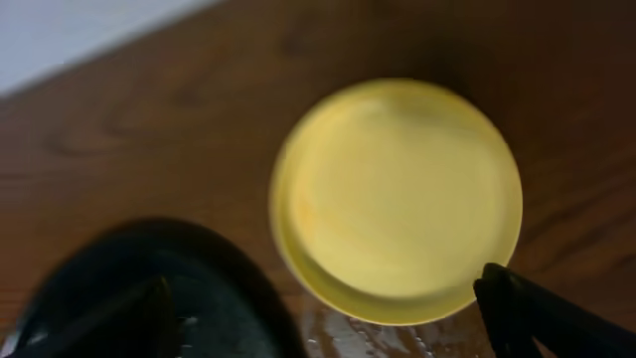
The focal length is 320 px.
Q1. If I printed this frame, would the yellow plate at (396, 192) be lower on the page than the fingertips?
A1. nope

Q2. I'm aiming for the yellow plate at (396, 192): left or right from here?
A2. right

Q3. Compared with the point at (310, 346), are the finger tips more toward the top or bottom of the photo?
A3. top

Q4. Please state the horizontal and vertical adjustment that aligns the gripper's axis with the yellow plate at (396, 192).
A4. 6.6 cm right, 5.2 cm down

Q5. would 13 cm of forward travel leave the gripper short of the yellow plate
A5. yep

